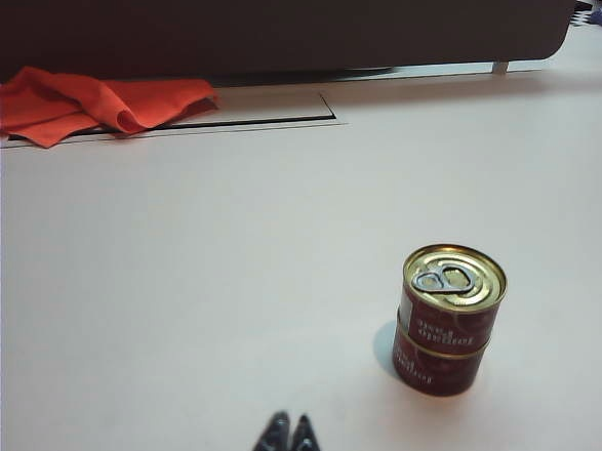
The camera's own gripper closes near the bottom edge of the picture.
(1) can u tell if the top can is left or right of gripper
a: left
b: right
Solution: b
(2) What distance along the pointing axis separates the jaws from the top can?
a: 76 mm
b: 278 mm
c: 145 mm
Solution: c
